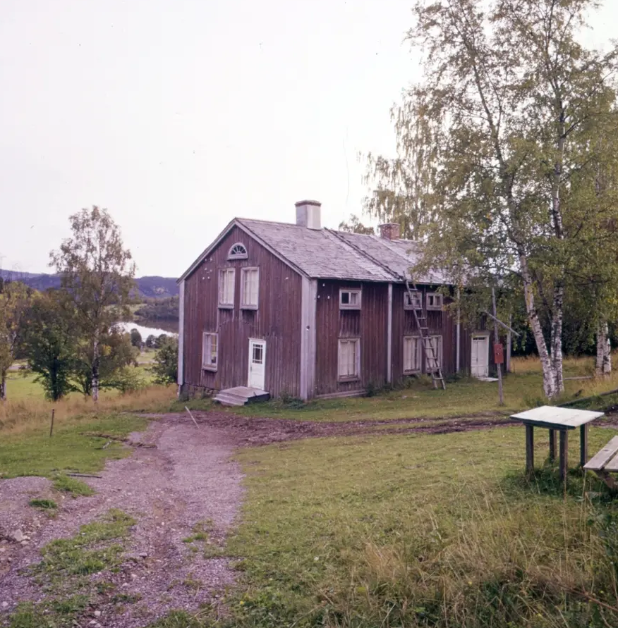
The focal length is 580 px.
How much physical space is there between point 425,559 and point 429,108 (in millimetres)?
16226

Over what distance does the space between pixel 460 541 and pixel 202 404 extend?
19.9 meters

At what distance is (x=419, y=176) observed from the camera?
37722 mm

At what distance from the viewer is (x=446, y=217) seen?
60.1ft

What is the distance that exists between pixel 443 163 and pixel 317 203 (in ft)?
35.0

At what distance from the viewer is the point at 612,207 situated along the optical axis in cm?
1661

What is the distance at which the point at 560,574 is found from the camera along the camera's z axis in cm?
480

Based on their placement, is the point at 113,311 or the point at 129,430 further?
the point at 113,311

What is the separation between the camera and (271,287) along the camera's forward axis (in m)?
23.9

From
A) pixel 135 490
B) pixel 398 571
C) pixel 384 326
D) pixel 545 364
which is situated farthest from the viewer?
pixel 384 326

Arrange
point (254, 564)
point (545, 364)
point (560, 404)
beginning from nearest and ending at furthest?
point (254, 564) → point (560, 404) → point (545, 364)

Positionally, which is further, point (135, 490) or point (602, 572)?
point (135, 490)

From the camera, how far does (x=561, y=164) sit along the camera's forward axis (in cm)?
1713

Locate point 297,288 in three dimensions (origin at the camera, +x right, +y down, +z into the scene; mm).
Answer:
(-472, -1021, 22879)

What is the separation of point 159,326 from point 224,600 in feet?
124

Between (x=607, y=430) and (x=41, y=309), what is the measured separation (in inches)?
1124

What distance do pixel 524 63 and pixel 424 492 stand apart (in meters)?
15.2

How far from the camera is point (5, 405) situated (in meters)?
24.8

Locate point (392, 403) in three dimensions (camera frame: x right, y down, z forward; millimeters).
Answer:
(3188, 3414, 22308)

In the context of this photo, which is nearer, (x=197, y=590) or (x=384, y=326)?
(x=197, y=590)

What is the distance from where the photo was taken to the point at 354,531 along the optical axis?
7.01 metres

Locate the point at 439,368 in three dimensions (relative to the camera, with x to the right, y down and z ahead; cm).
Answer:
(606, 255, 2719)

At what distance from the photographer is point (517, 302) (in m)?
19.0
